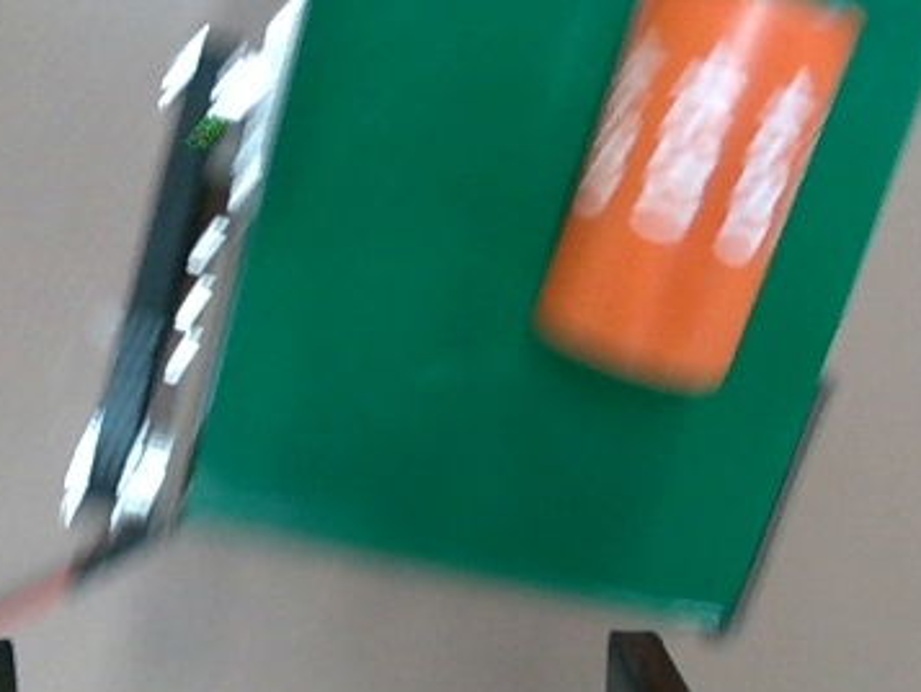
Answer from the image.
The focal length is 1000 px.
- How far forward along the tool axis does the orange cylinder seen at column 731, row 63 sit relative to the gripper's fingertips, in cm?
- 5.9 centimeters
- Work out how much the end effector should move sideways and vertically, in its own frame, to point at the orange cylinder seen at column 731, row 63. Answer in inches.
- Right by 3.4 inches and up by 4.1 inches
